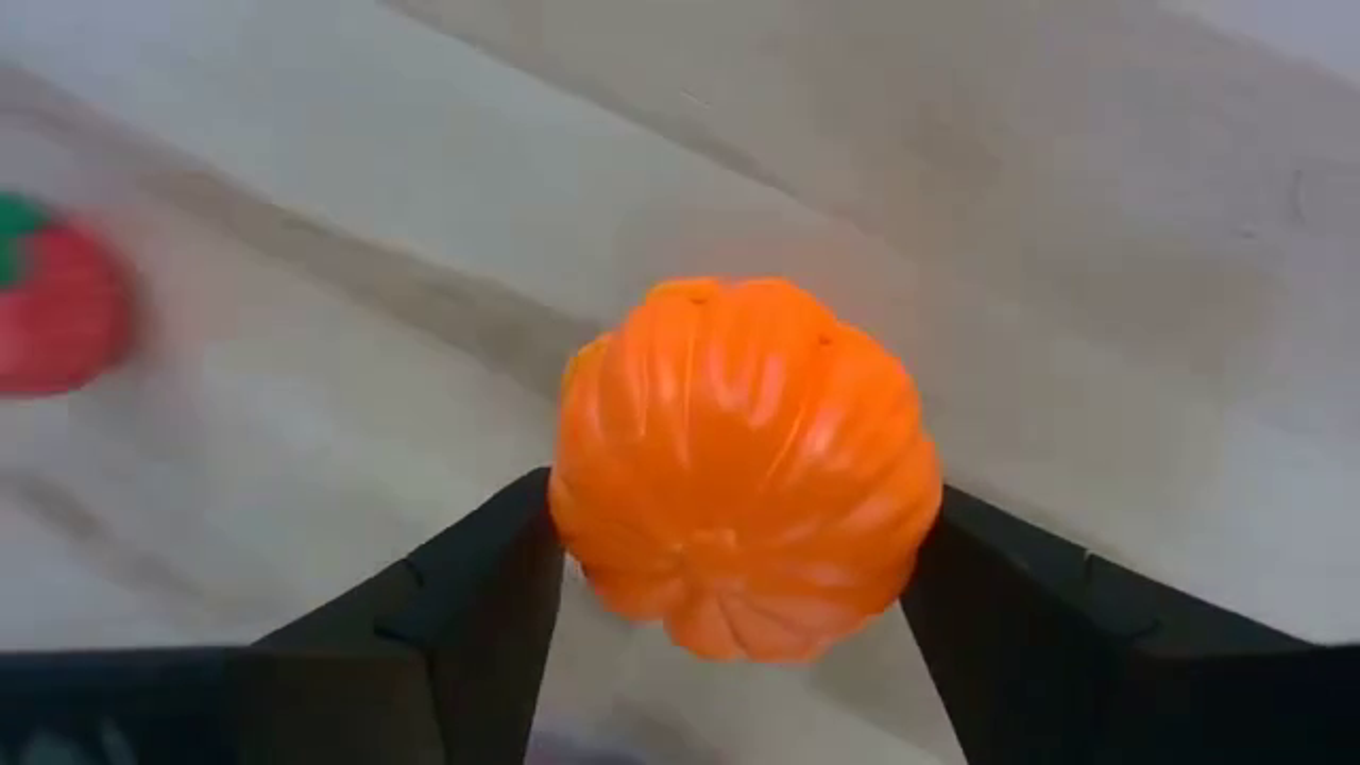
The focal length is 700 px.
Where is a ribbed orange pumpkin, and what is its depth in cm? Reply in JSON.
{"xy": [744, 498], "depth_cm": 8.3}
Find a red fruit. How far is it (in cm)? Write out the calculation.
Position in the image: (64, 290)
Edge pixels: (65, 226), (65, 389)
Apparent size = 389 - 226 = 163 px
True size: about 3.5 cm
Distance from the camera = focal length * true size / apparent size = 700 * 3.5 / 163 = 15.0 cm
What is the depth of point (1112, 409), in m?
0.111
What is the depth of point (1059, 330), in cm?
10.9
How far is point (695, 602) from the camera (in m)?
0.089
